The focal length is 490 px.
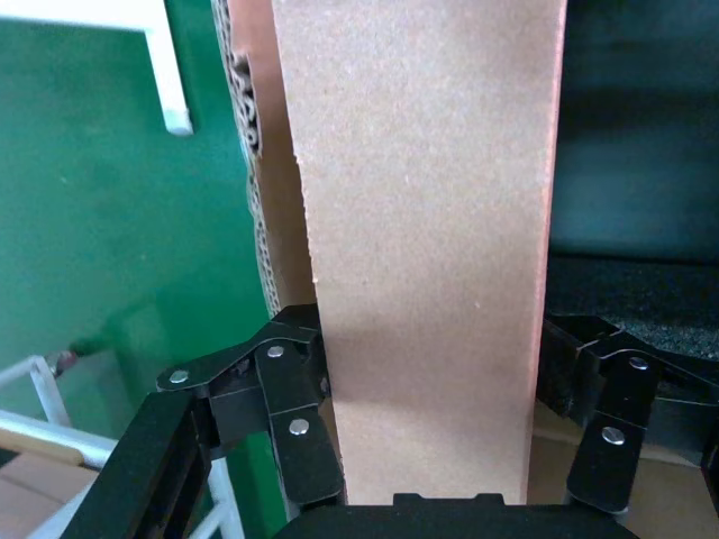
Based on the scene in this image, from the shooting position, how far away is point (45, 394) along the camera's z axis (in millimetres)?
1832

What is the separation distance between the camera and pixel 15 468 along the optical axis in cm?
124.0

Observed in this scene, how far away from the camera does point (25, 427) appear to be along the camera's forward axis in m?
1.350

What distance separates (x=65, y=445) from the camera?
1255mm

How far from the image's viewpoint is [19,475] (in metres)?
1.214

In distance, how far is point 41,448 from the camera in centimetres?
129.4

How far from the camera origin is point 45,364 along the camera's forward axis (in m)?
1.818

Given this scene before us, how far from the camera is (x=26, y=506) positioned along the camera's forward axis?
1113 millimetres

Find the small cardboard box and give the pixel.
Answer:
[427, 225]
